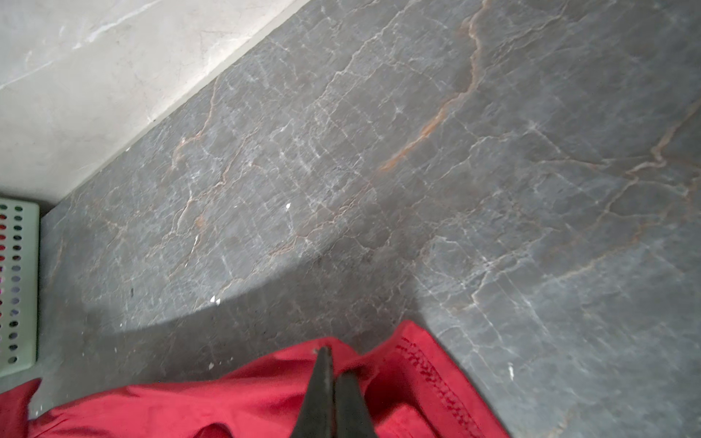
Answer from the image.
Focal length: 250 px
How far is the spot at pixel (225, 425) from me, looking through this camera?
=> 18.1 centimeters
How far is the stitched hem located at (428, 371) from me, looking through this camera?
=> 14.4 centimeters
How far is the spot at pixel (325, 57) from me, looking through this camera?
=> 20.5 centimeters
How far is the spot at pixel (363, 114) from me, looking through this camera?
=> 18.5 centimeters
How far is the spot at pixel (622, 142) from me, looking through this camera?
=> 12.3 centimeters
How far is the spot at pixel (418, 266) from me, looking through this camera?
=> 15.6 centimeters
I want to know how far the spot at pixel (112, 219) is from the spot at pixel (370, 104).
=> 34.0 centimeters
